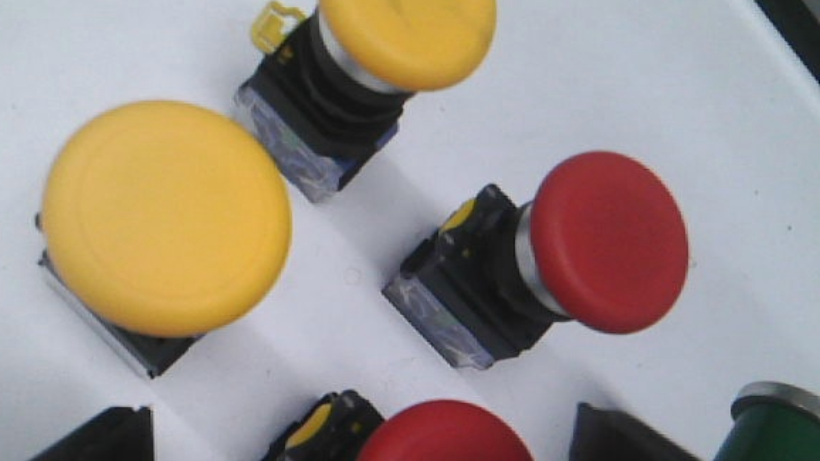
Question: From this photo, how wide is the yellow button @ (165, 214)? Tell me briefly.
Answer: About 1.5 in, judging by the image.

